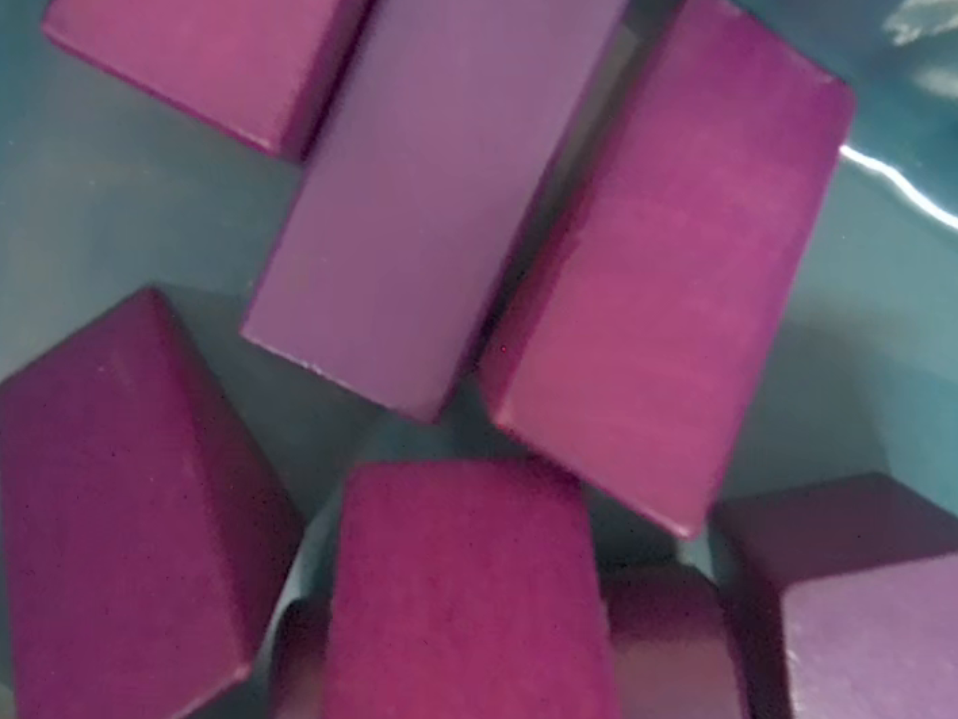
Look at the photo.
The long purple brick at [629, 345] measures 3.1 centimeters across.
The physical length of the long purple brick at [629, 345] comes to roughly 6.0 centimeters.
